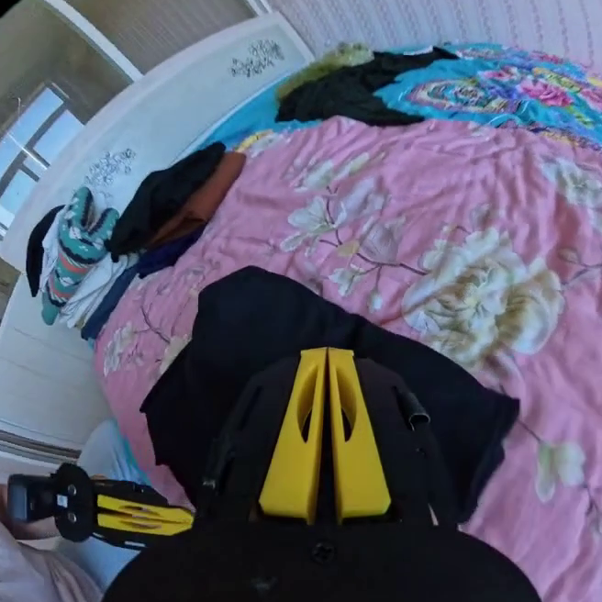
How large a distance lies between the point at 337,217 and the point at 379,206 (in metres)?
0.068

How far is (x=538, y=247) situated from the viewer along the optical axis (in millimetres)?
225

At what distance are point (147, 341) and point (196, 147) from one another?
1147 mm

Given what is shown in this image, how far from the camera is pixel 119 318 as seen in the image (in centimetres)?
63.3

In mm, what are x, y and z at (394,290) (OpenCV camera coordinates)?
(110, -15, 297)

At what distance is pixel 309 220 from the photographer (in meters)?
0.423

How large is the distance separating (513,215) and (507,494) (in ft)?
1.048

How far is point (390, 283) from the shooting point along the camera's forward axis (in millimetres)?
305

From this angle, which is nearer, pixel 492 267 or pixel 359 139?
pixel 492 267

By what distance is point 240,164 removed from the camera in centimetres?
68.8

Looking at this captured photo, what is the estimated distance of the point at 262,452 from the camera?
0.215 ft

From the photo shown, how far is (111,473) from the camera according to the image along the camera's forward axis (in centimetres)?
40.2

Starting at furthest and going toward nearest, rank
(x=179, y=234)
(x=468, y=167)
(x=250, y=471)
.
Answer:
(x=179, y=234) → (x=468, y=167) → (x=250, y=471)

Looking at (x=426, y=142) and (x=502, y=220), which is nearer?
(x=502, y=220)

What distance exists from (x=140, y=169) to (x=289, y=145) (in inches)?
34.17

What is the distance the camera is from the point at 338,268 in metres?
0.354

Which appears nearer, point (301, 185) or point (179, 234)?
point (301, 185)

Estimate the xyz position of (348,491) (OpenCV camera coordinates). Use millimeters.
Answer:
(11, 48, 53)

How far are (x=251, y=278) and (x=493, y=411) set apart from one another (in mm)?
310

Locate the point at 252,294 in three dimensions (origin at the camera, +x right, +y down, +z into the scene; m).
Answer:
(-0.061, -0.010, 0.328)

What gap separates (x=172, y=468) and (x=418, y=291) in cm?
41.6

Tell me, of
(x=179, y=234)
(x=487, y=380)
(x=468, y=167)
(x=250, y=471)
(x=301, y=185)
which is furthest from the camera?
(x=179, y=234)

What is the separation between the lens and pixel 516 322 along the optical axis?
20.5cm
